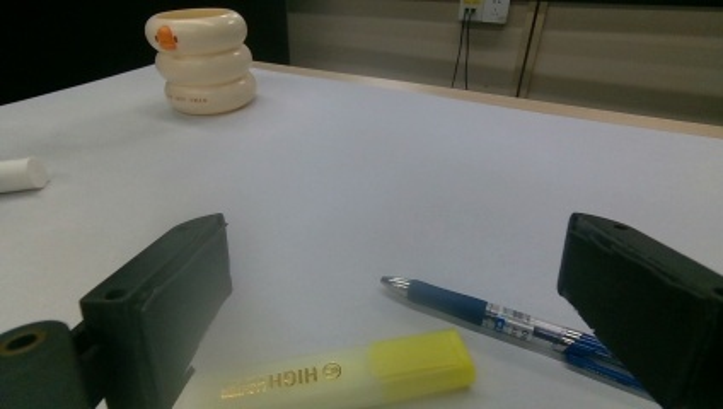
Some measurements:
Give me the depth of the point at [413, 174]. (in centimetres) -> The point at [413, 174] sits about 29.9 centimetres away.
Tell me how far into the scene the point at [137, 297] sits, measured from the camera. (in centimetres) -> Close to 5.8 centimetres.
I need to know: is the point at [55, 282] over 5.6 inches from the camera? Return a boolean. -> true
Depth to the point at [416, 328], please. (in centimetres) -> Roughly 18.0 centimetres.
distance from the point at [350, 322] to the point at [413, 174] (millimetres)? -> Around 150 millimetres, point to point.
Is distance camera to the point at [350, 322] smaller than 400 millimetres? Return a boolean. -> true
